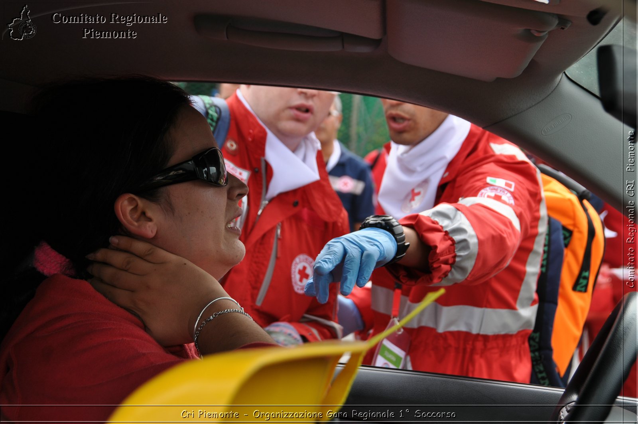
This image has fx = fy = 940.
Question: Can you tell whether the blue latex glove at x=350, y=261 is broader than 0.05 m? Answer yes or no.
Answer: Yes.

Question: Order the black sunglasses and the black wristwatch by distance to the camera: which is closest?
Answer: black sunglasses

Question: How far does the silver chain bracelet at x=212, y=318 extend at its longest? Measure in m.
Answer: 0.07

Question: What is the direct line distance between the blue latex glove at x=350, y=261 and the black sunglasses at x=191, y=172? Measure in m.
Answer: 0.29

